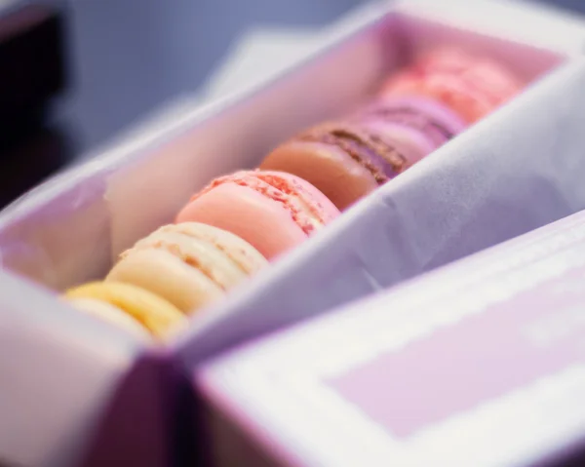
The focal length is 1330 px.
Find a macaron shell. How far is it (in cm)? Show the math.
Location: (456, 82)
Endpoints: (391, 77), (521, 88)
Apparent size = sqrt((521 - 391)^2 + (88 - 77)^2) = 130 px
Real size ≈ 4.3 cm
Depth = focal length * real size / apparent size = 1330 * 4.3 / 130 = 44.0 cm
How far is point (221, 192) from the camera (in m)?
0.36
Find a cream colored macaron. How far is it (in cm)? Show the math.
Location: (187, 263)
Endpoints: (109, 273), (265, 259)
Apparent size = sqrt((265 - 109)^2 + (273 - 259)^2) = 157 px
Real size ≈ 4.0 cm
Depth = focal length * real size / apparent size = 1330 * 4.0 / 157 = 33.9 cm
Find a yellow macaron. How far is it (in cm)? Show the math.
Location: (133, 305)
Endpoints: (70, 289), (185, 323)
Apparent size = sqrt((185 - 70)^2 + (323 - 289)^2) = 120 px
Real size ≈ 2.9 cm
Depth = focal length * real size / apparent size = 1330 * 2.9 / 120 = 32.1 cm
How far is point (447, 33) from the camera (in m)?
0.46
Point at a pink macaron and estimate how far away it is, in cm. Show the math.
Location: (262, 209)
Endpoints: (188, 203), (338, 214)
Apparent size = sqrt((338 - 188)^2 + (214 - 203)^2) = 150 px
Real size ≈ 4.1 cm
Depth = focal length * real size / apparent size = 1330 * 4.1 / 150 = 36.4 cm
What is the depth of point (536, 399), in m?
0.30
